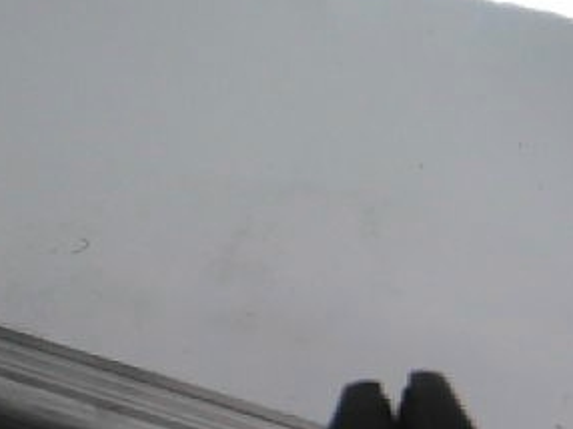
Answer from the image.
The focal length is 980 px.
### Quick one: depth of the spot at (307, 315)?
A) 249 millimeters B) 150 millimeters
A

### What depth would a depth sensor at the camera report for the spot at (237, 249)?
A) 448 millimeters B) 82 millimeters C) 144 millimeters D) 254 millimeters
D

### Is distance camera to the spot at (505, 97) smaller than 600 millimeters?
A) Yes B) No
A

